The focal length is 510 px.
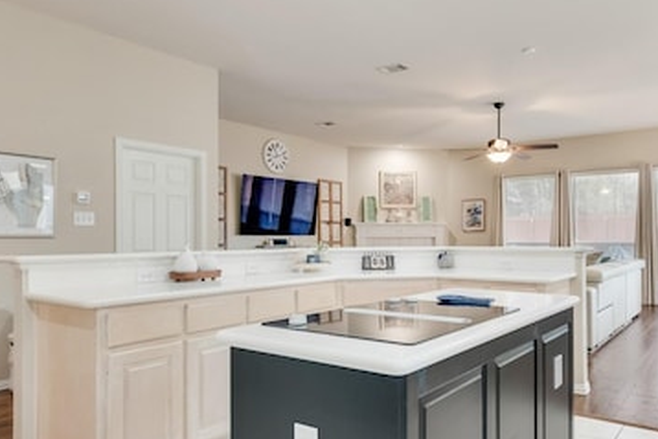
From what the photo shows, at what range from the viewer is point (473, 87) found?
18.7 feet

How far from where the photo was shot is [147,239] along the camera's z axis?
5.00 m

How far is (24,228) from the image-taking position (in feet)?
14.0

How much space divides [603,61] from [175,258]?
423 centimetres

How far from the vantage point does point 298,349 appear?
1372 millimetres

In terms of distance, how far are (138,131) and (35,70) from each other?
2.79 feet

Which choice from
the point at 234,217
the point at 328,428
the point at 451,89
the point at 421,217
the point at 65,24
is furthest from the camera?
the point at 421,217

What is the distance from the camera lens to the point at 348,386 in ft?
4.23

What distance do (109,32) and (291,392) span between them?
4.13 m

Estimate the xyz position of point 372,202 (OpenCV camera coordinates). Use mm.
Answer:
(871, -308, 9716)

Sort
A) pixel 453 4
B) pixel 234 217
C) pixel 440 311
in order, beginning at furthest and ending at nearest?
1. pixel 234 217
2. pixel 453 4
3. pixel 440 311

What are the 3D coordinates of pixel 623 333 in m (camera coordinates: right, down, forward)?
(3.49, 1.35, 5.57)

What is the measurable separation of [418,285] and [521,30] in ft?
7.41

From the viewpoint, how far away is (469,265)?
4.35 m

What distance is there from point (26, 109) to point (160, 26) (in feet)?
3.90

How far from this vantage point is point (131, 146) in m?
4.81

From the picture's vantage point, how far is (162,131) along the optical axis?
502 cm

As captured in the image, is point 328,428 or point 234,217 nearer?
point 328,428

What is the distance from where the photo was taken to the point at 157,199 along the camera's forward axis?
16.5ft

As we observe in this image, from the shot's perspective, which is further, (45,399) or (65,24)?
(65,24)

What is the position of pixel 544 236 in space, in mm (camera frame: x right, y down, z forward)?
(4014, 307, 8968)

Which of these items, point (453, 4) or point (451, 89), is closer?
point (453, 4)

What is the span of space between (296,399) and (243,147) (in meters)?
6.98
